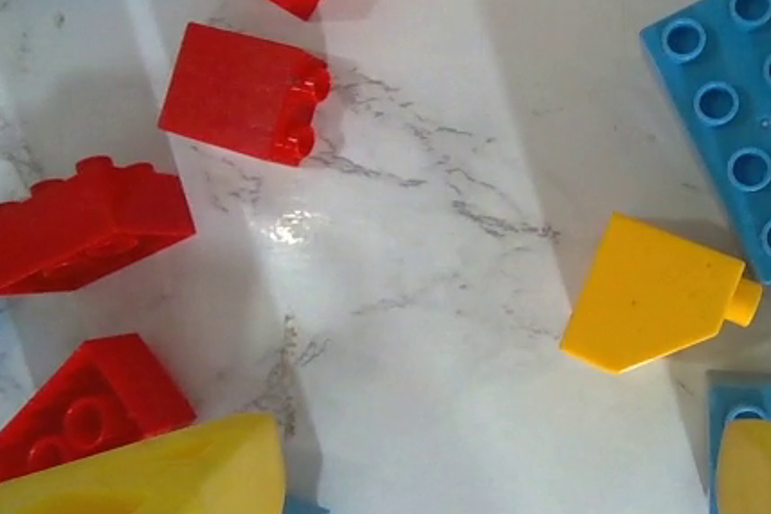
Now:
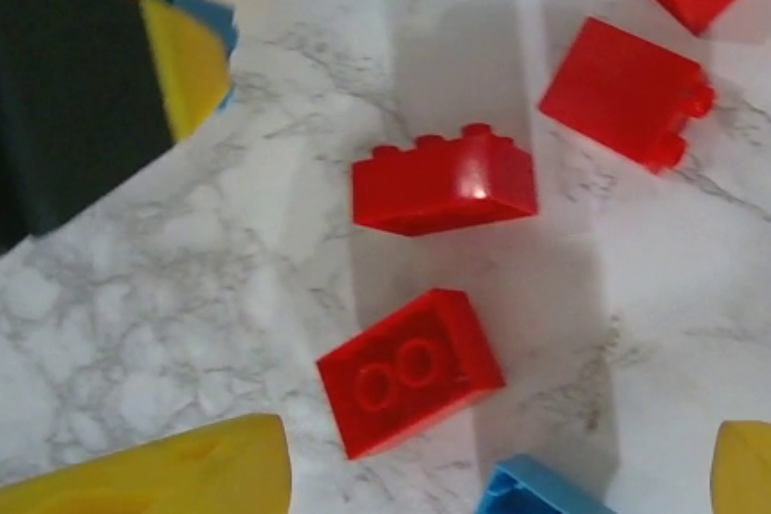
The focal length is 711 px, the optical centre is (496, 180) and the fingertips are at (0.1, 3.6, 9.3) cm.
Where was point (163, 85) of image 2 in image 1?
out of view
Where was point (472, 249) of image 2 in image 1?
[139, 286]
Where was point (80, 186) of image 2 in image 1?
out of view
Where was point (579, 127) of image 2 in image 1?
[203, 137]
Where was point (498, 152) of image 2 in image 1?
[124, 181]
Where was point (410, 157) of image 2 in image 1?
[28, 208]
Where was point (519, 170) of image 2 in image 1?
[164, 194]
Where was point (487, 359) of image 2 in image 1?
[171, 396]
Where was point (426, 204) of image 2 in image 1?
[57, 254]
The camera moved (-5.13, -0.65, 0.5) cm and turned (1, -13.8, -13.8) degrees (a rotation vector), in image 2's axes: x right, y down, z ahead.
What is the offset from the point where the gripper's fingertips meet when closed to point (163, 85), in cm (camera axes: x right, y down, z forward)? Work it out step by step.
Same point in image 1: out of view, so can't triangulate
Estimated depth: about 16.6 cm
Right of the camera = (x - centre x) * depth / focal length = (163 - 496) * 16.6 / 711 = -7.8 cm
Down from the camera = (y - centre y) * depth / focal length = (85 - 180) * 16.6 / 711 = -2.2 cm
From the fingertips = (right, down, depth) - fingertips = (-7.8, -2.2, 16.6) - (0.1, 3.6, 9.3) = (-7.9, -5.8, 7.3) cm
Between the fingers? no
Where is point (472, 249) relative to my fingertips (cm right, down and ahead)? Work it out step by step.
Same point in image 1: (139, 286)
Lens distortion: small
With the camera's turn undone = (139, 286) rotated by (-1, 13.8, 13.8) degrees = (317, 228)
Disparity in x = 317 - 472 = -155 px
Pixels from centre = 317 - 496 = -179 px
Depth = (focal length * move right - pixels from centre * move ahead) / disparity = (711 * (-5.13) - (-179) * 0.5) / (-155) = (-3647.43 - (-89.5)) / (-155) = -3557.93 / (-155) = 23.0 cm
Right of the camera = (x - centre x) * depth / focal length = (472 - 496) * 23.0 / 711 = -0.8 cm
Down from the camera = (y - centre y) * depth / focal length = (249 - 180) * 23.0 / 711 = 2.2 cm
From the fingertips = (right, down, depth) - fingertips = (-0.8, 2.2, 23.0) - (0.1, 3.6, 9.3) = (-0.9, -1.4, 13.7) cm
Between the fingers? no
